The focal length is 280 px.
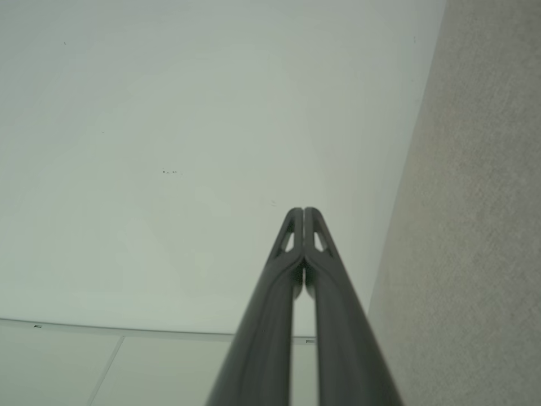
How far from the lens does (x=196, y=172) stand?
659mm

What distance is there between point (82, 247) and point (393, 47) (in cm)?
88.6

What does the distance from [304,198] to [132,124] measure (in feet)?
1.340

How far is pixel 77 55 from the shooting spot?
1.729 ft

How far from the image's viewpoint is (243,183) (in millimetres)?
666

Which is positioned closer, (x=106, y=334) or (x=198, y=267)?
(x=198, y=267)

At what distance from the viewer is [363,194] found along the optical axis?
0.655 m

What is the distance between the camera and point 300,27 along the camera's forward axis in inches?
18.89

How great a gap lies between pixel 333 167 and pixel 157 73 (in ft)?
1.334

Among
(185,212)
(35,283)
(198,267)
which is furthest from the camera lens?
(35,283)

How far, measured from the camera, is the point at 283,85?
1.774 feet

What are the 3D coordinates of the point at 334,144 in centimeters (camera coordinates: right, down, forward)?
(14.2, -13.1, 59.5)

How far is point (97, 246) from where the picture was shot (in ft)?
2.566

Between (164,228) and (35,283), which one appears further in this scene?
(35,283)

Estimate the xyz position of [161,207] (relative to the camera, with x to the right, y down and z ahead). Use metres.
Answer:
(-0.261, 0.011, 0.698)

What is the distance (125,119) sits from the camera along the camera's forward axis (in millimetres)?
603

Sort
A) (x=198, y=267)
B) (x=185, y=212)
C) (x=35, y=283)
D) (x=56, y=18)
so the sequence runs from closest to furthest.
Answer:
(x=56, y=18) < (x=185, y=212) < (x=198, y=267) < (x=35, y=283)

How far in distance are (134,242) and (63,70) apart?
1.361ft

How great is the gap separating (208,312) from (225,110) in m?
0.628

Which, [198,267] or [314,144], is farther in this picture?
[198,267]

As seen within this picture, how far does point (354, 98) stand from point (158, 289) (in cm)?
75.2

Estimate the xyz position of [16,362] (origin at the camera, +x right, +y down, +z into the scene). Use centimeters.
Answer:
(-71.8, 45.1, 81.6)

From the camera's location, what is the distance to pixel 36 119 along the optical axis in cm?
60.1
